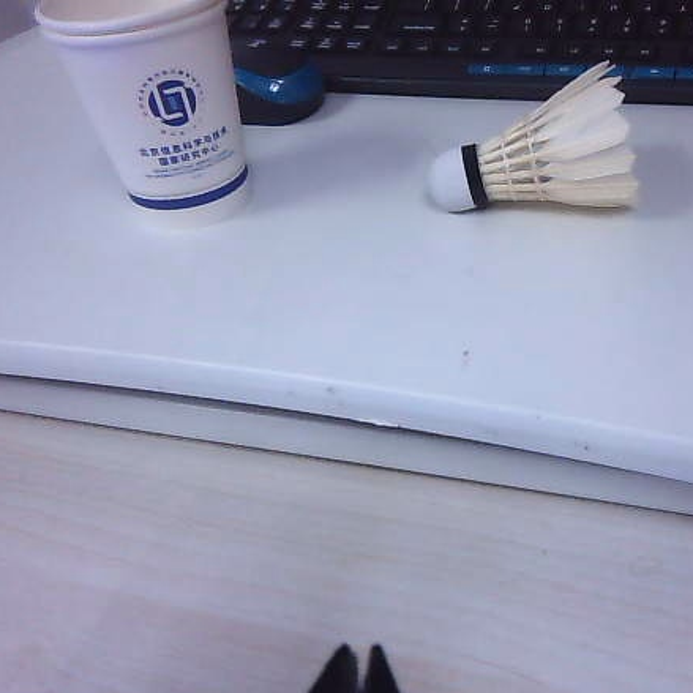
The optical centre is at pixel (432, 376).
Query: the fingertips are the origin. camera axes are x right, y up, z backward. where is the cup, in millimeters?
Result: -99, 156, -178
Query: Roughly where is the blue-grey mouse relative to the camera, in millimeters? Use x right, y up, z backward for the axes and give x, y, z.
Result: -84, 161, -401
